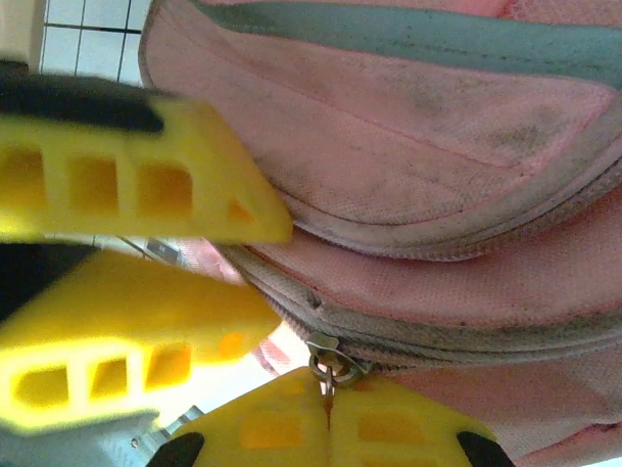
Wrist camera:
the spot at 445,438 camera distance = 6.0 centimeters.
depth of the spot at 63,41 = 49.1 centimeters.
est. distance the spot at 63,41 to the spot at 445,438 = 59.8 centimeters.
